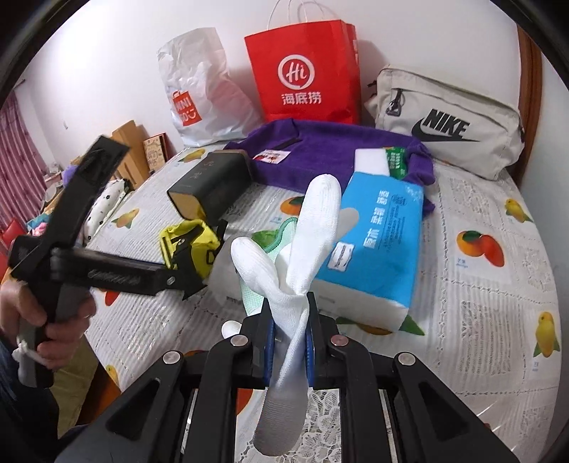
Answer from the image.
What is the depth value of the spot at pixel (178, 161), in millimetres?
510
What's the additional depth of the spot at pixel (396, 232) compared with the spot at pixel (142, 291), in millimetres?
55
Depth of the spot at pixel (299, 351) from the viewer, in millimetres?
86
